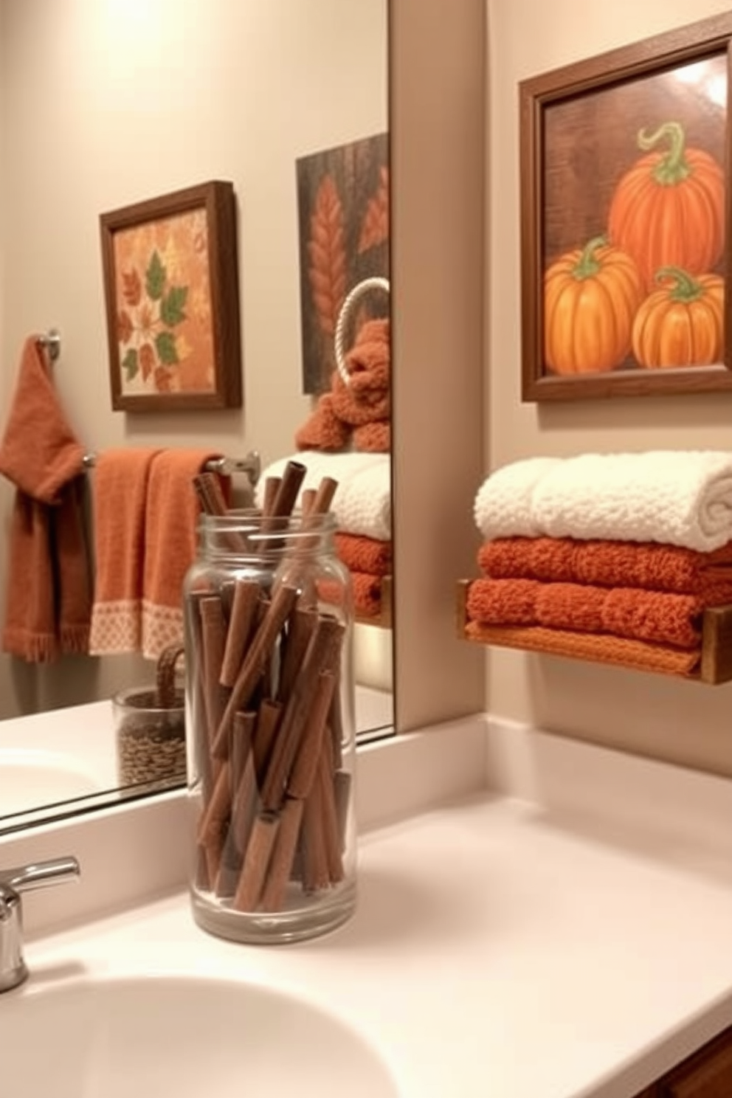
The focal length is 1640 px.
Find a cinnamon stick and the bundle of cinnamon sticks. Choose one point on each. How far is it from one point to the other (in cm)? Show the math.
Cinnamon stick: at (299, 706), depth ~ 86.7 cm
Bundle of cinnamon sticks: at (269, 715), depth ~ 86.1 cm
Gap in the image plane ~ 1.6 cm
Depth gap = 86.7 - 86.1 = 0.6 cm
Distance = sqrt(gap in the image plane**2 + depth gap**2) = sqrt(1.6**2 + 0.6**2) = 1.7 cm
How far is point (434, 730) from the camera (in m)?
1.07
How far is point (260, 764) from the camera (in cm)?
86.5
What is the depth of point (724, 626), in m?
0.89
